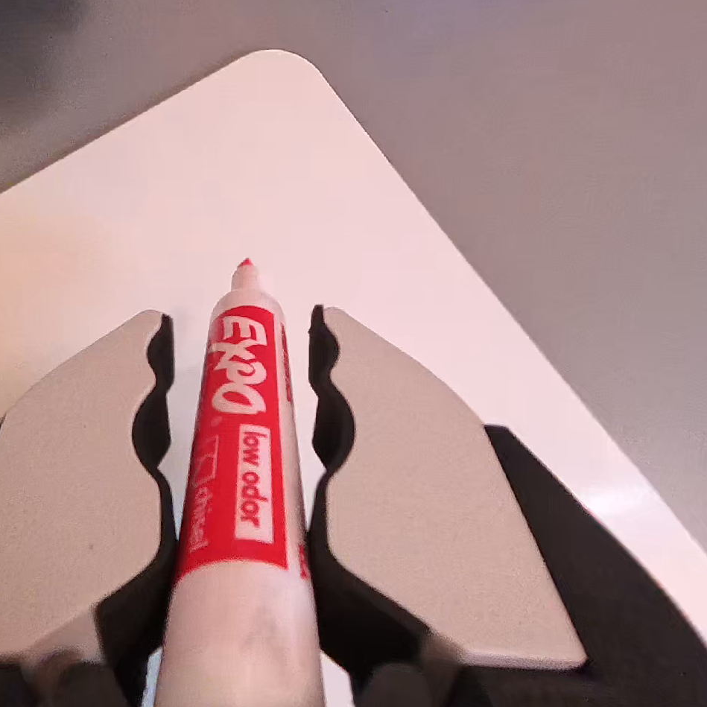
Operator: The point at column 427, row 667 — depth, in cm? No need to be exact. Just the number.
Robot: 7
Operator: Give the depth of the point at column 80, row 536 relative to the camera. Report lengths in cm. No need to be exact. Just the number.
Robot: 7
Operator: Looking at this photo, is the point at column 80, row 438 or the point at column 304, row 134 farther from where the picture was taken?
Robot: point at column 304, row 134
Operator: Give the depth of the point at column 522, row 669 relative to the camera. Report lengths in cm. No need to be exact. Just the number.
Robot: 7
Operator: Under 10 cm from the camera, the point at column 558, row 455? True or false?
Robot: False.
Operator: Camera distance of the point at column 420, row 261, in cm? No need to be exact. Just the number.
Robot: 21
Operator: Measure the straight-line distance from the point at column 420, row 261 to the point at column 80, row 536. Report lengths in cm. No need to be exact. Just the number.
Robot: 16
